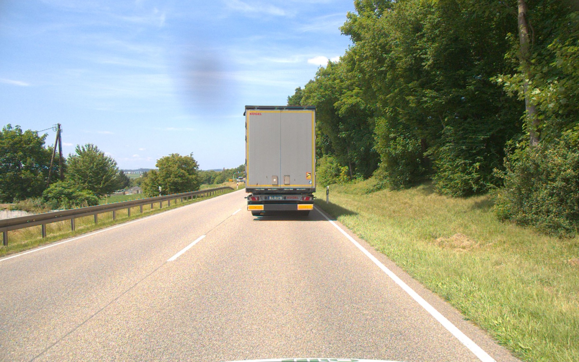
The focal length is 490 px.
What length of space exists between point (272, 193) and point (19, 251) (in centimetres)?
1045

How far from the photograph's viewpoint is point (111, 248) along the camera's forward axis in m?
11.6

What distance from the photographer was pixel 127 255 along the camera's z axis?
10.1 metres

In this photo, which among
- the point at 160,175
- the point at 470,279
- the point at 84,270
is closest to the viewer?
the point at 470,279

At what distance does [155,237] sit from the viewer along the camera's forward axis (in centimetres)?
1324

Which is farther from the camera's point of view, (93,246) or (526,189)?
(526,189)

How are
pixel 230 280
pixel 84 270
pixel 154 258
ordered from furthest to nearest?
pixel 154 258 > pixel 84 270 > pixel 230 280

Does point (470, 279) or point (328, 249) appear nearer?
point (470, 279)

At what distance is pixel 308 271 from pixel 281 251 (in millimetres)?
2259

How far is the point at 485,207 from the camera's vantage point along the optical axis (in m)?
18.2

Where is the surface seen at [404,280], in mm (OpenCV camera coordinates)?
(1700, 1496, 7504)

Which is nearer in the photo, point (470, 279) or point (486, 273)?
point (470, 279)

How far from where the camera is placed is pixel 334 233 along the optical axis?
13.7m

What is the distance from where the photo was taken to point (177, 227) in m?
16.0

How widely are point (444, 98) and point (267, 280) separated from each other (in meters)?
17.6

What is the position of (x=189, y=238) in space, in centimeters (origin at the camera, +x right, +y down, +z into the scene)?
(-271, 149, 1264)

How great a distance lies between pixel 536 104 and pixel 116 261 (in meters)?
11.9

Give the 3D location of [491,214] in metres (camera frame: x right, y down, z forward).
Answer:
(6.79, 1.18, 16.75)

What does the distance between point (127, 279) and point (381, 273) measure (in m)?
4.02

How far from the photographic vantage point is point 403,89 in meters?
29.5

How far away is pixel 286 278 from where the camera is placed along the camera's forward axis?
7.37 m

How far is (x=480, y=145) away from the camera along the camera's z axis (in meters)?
21.9

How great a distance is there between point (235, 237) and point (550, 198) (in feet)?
26.3
